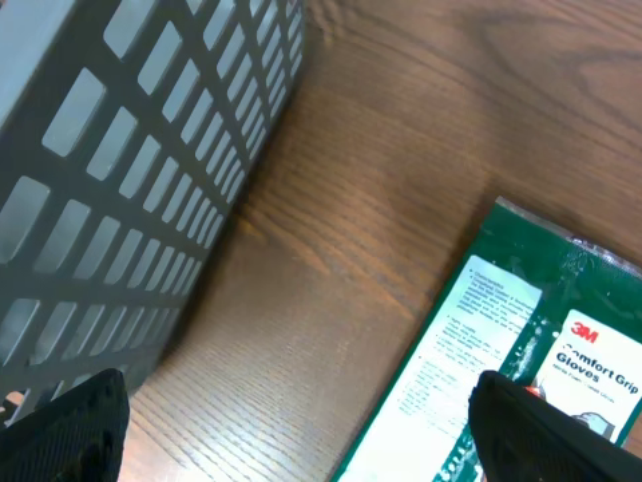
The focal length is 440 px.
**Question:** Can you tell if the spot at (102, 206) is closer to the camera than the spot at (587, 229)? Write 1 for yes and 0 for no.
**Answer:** 1

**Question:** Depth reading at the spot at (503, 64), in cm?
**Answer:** 37.6

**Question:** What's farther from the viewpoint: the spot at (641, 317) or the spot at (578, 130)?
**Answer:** spot at (578, 130)

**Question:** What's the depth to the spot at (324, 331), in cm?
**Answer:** 33.9

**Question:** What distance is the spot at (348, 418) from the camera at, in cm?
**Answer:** 32.4

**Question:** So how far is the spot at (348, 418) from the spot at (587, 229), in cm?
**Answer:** 23.1

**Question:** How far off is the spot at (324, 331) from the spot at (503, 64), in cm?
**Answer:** 26.9

